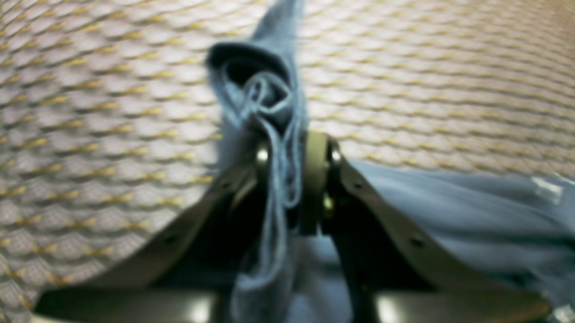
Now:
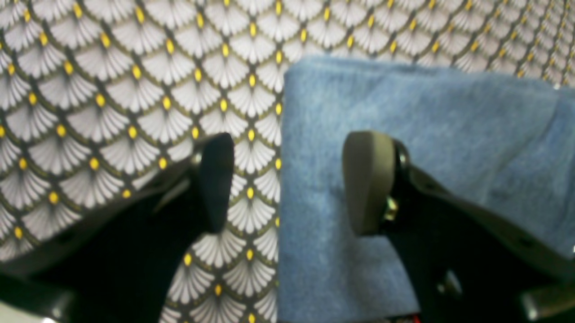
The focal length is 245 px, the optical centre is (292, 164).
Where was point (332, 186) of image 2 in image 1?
hidden
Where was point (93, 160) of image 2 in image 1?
hidden
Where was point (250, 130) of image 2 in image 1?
hidden
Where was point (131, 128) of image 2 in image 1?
hidden
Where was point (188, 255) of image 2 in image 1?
hidden
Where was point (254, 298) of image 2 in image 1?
out of view
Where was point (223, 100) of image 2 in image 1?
hidden
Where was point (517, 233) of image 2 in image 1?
on the gripper
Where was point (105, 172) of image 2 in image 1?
hidden
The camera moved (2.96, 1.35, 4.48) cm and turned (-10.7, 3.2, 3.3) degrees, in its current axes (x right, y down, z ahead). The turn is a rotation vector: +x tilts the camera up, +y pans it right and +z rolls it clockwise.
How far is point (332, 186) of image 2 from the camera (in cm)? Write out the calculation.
Same point in image 1: hidden, so can't triangulate
Estimated depth ≈ 14.5 cm
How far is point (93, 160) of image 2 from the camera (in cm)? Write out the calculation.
Same point in image 1: hidden, so can't triangulate
Estimated depth ≈ 14.7 cm
